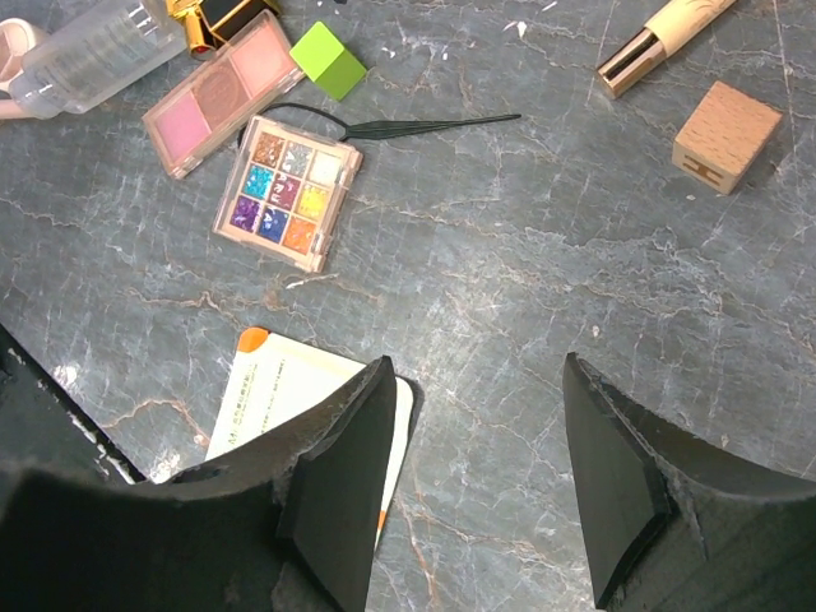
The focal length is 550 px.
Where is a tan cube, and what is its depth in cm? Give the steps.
Pixel: (728, 128)
Opposite edges: (693, 114), (754, 158)
Apparent span = sqrt((754 - 693)^2 + (158 - 114)^2) = 75 px
Real span ≈ 3.0 cm
Depth = focal length * real span / apparent span = 550 * 3.0 / 75 = 22.0 cm
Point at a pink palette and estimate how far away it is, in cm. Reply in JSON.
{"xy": [251, 70], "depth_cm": 31.8}
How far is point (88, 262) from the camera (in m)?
0.354
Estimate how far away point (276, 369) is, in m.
0.303
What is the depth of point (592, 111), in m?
0.266
